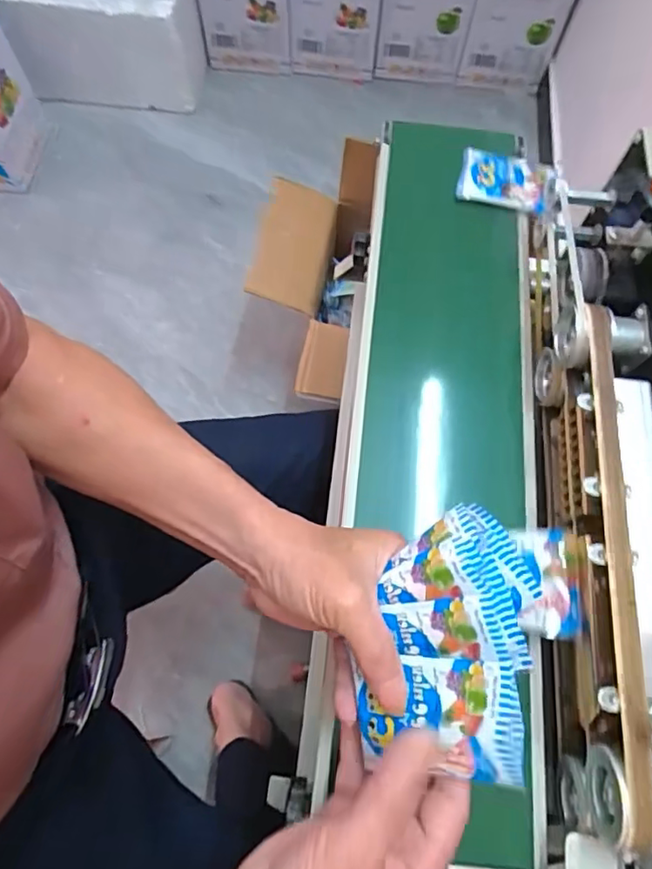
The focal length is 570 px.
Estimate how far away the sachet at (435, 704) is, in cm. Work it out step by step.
Edge pixels: (357, 721), (523, 721)
Real size ≈ 9.2 cm
Size in pixels = 523 - 357 = 166 px
Distance = focal length * real size / size in pixels = 570 * 9.2 / 166 = 31.6 cm
